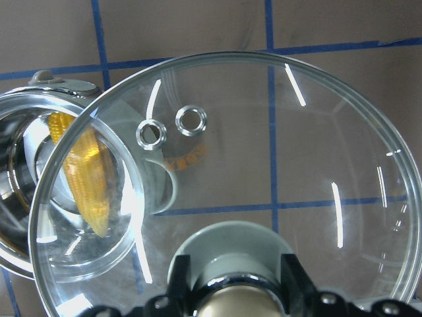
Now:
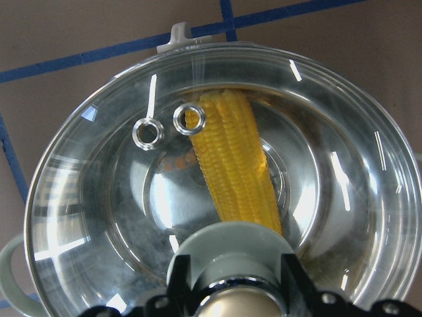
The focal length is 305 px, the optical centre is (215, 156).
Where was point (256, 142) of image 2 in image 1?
[86, 142]
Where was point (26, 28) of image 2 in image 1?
out of view
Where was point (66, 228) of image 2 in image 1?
out of view
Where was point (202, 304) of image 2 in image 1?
moved
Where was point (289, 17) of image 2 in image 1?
[142, 67]
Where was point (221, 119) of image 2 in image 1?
[63, 126]
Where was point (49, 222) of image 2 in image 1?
out of view
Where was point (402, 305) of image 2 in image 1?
on the gripper
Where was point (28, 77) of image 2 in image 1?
out of view
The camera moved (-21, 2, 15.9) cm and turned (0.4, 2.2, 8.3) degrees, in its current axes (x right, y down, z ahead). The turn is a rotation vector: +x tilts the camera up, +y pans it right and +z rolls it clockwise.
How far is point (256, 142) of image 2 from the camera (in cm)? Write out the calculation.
Match in image 1: (86, 142)
Lens distortion: small
Without the rotation = (86, 142) rotated by (-0.4, -2.2, -8.3) degrees = (71, 164)
Shift in x = 71 - 256 = -185 px
Pixels from centre = 71 - 215 = -144 px
Depth = (focal length * move right - pixels from centre * move ahead) / shift = (305 * (-21) - (-144) * 15.9) / (-185) = (-6405 - (-2289.6)) / (-185) = -4115.4 / (-185) = 22.2 cm
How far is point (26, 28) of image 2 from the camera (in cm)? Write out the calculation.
Match in image 1: out of view, so can't triangulate
Depth ≈ 27.7 cm
